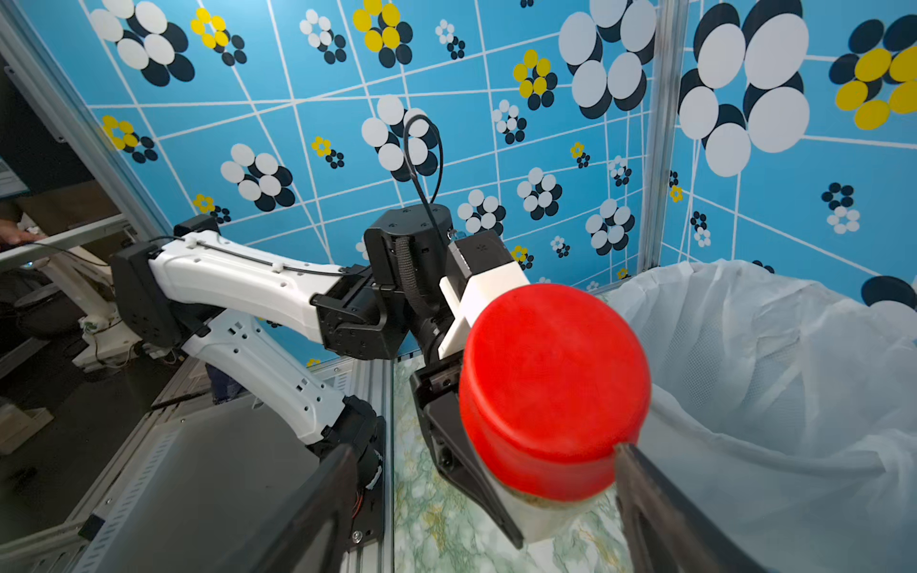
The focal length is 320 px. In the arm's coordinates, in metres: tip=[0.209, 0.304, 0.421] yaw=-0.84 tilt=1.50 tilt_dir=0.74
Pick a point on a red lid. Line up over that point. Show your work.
Red lid: at (555, 371)
Going straight down, the gripper lands: below the picture
Offset right in the picture ~ 0.026 m
Offset up in the picture ~ 0.018 m
Picture right, in the arm's axes = (cos(yaw), sin(yaw)) = (cos(-0.84), sin(-0.84)) = (0.667, -0.745)
Picture up, in the arm's axes = (-sin(yaw), cos(yaw)) = (0.745, 0.667)
Move = offset right * picture right + offset up * picture up = 0.026 * (0.667, -0.745) + 0.018 * (0.745, 0.667) = (0.031, -0.007) m
Goal = tip + move = (0.209, 0.304) + (0.031, -0.007) = (0.240, 0.297) m
Distance to move = sqrt(0.031**2 + (-0.007)**2) = 0.032 m
Lined up before the move (within 0.02 m)? 0.032 >= 0.02, so no
